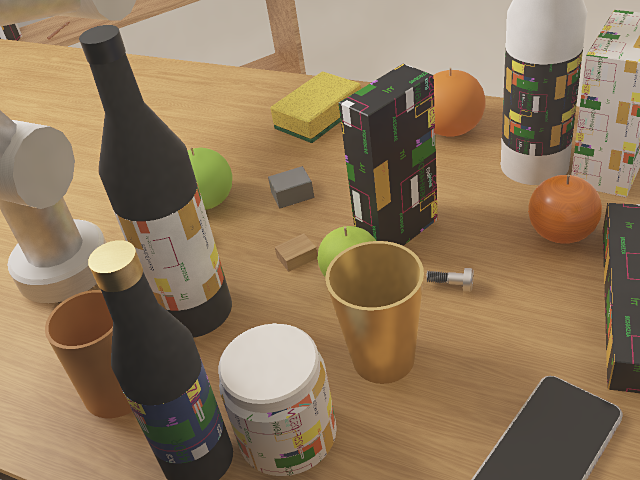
is the block at pixel x=291, y=187 behind the jar at pixel x=277, y=399 depth-wise
Answer:
Yes.
Depth to the cup at pixel x=383, y=327, please.
Answer:
58.9 cm.
Any idea how far the sponge at pixel x=313, y=106 is from the spot at pixel x=568, y=148?
Answer:
31.9 cm.
Is it the spot at pixel x=213, y=116 or the spot at pixel x=171, y=327 that's farther from the camera?
Answer:
The spot at pixel x=213, y=116.
How much distance separates the camera from the sponge at pixel x=313, y=106?
Answer:
94.6 cm.
The spot at pixel x=566, y=14 or the spot at pixel x=568, y=148, farther from camera?
Answer:
The spot at pixel x=568, y=148.
I need the actual distance from the cup at pixel x=383, y=327 to the jar at pixel x=277, y=399, not the on-screen one.
Answer:
10.9 cm.
Which is farther out, the spot at pixel x=61, y=227 or the spot at pixel x=108, y=46?
Answer:
The spot at pixel x=61, y=227.
